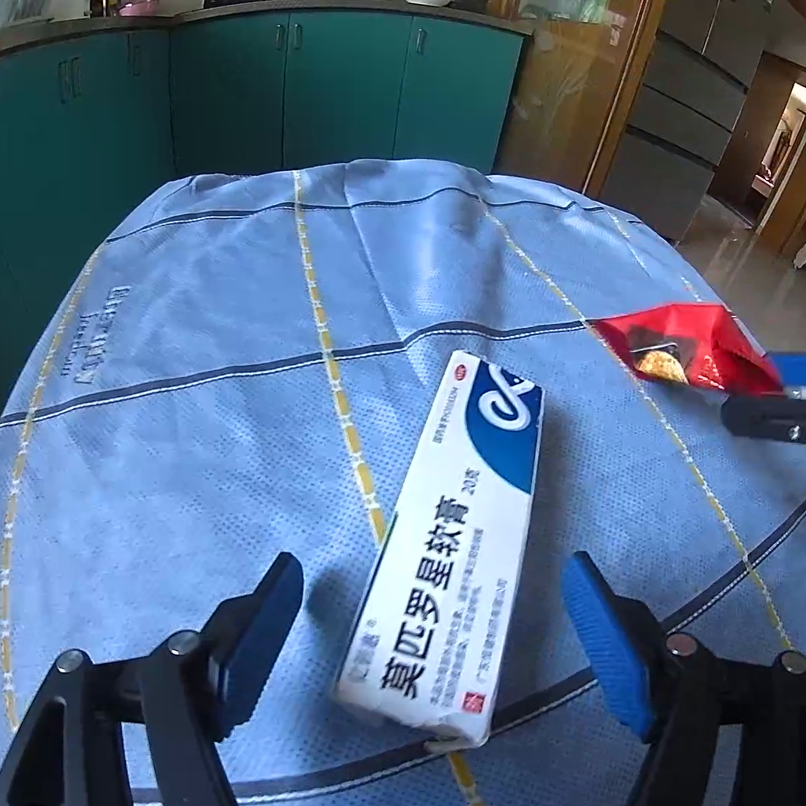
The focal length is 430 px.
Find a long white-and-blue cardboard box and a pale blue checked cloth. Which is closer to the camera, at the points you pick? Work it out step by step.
Long white-and-blue cardboard box: at (449, 558), depth ≈ 12.1 cm
Pale blue checked cloth: at (205, 419), depth ≈ 15.9 cm
Compare the depths: 12.1 < 15.9
Closer to the camera: long white-and-blue cardboard box
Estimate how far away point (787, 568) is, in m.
0.16
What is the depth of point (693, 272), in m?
0.34
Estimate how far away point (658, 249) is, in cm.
35.0
